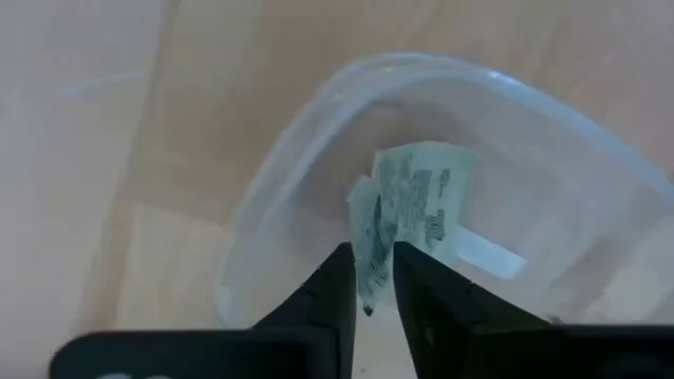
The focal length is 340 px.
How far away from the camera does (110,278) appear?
118mm

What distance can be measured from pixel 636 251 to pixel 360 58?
0.143 metres

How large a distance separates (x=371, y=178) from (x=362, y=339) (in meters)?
0.075

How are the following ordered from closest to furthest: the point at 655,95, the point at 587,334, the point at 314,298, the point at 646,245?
the point at 587,334
the point at 314,298
the point at 655,95
the point at 646,245

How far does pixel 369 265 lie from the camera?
11.1 centimetres

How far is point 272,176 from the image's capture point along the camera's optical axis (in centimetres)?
11.0

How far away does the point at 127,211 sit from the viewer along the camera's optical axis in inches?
4.28

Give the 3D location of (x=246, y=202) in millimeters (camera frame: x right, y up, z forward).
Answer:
(-31, -3, 113)

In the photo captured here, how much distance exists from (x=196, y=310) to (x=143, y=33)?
95 mm

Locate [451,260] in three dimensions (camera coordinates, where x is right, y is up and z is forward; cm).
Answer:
(4.1, -2.5, 12.4)

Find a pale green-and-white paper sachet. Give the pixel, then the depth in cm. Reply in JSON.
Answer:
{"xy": [415, 200], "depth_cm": 10.8}

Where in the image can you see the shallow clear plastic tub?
(284, 158)

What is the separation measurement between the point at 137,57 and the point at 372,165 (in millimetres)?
74

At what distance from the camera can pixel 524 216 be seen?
0.126m

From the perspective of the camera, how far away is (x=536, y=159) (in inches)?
4.69

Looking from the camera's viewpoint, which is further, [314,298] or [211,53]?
[211,53]

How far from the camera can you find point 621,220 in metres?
0.135

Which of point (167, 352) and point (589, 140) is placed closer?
point (167, 352)

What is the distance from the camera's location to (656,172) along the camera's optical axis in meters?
0.127
